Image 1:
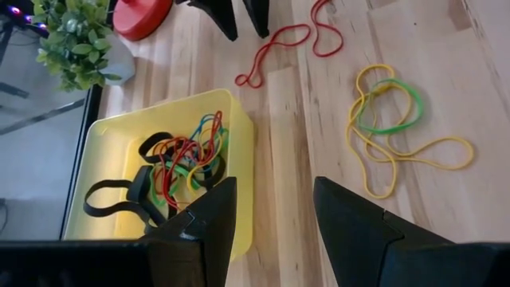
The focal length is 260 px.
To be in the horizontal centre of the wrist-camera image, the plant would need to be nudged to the right.
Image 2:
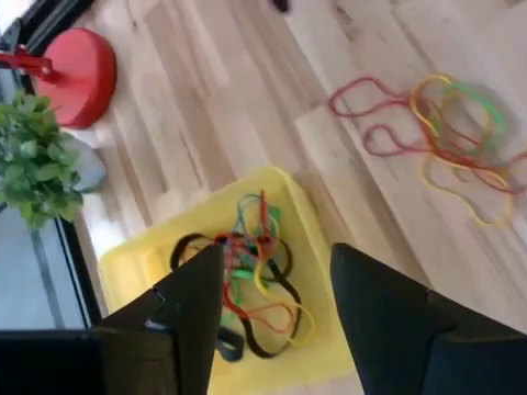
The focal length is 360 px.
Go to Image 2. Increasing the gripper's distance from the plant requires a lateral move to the right.
